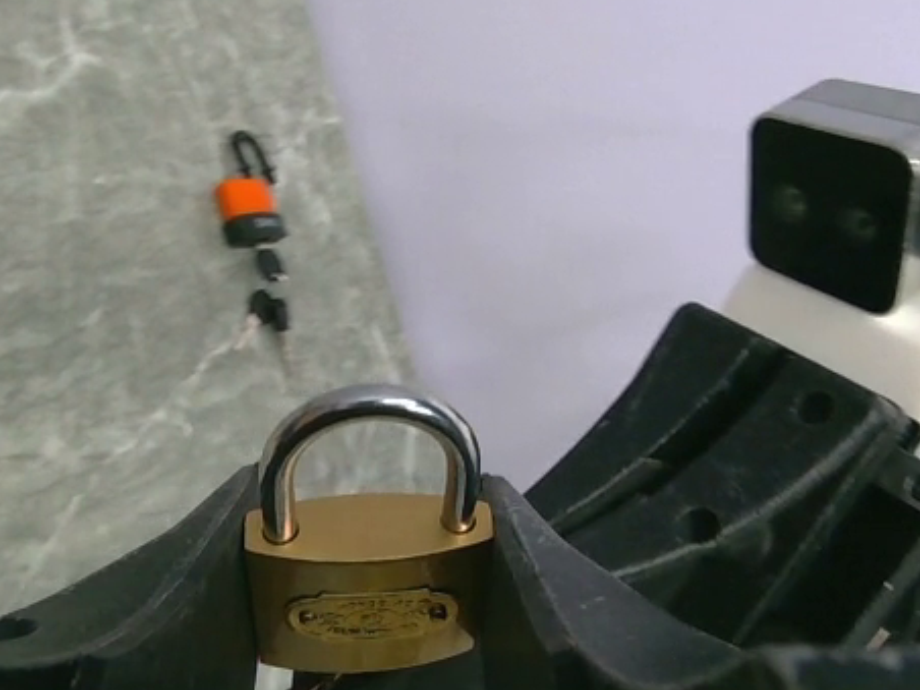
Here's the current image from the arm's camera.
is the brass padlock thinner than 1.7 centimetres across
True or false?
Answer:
false
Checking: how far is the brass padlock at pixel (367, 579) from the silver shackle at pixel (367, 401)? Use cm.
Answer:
roughly 2.5 centimetres
